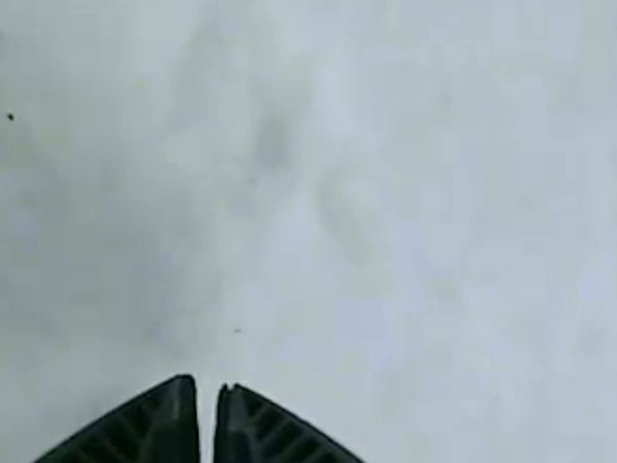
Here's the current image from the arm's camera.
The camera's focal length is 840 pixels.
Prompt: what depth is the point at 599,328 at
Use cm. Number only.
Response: 14.1

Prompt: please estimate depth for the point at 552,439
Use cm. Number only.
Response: 14.5

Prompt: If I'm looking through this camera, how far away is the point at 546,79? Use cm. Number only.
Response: 13.3

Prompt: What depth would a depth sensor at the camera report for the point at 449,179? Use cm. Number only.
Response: 13.4

